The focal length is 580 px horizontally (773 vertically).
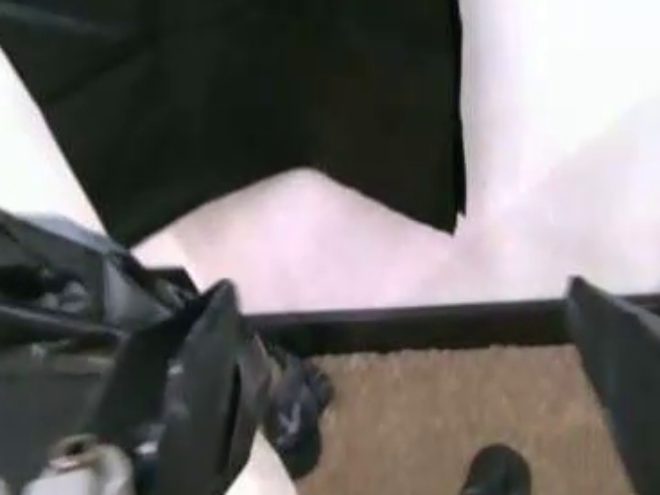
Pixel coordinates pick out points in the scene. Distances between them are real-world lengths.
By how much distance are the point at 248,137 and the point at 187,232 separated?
14.0cm

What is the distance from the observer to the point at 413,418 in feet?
1.97

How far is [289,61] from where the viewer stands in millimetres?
400

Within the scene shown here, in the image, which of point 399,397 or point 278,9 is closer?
point 278,9

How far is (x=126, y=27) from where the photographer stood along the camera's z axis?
1.294ft

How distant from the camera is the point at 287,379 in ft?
2.10

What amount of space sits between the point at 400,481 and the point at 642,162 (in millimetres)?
308

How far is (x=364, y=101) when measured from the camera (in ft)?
1.31

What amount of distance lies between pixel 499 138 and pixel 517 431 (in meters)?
0.23

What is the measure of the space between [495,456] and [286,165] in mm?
297

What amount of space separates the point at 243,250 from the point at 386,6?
278 mm

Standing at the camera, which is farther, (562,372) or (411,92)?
(562,372)

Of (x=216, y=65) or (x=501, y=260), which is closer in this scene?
(x=216, y=65)

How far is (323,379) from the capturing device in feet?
2.09

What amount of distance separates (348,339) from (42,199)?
0.32 metres

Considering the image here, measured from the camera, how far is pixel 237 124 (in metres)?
0.45

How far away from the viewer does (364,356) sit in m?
0.65

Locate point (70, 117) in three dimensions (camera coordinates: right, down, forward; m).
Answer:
(-0.185, -0.069, 0.425)

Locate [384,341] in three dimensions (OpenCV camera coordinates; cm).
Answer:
(6.0, 7.9, 63.8)

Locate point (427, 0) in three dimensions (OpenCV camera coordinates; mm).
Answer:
(55, -103, 336)

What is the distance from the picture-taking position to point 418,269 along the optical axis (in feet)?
1.87
